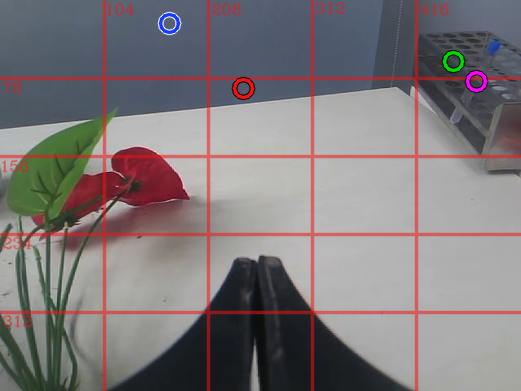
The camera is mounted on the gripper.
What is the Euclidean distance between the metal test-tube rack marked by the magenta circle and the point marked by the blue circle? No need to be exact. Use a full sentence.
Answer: Going straight from the metal test-tube rack marked by the magenta circle to the point marked by the blue circle covers 654 mm.
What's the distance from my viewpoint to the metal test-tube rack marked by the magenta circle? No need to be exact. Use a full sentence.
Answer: Seen from the camera, the metal test-tube rack marked by the magenta circle lies at a depth of 498 mm.
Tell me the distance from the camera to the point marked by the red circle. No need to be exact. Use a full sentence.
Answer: In this image, the depth of the point marked by the red circle is roughly 1011 mm.
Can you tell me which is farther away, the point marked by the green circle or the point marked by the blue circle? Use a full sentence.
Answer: Between the point marked by the green circle and the point marked by the blue circle, the more distant from the lens is the point marked by the blue circle.
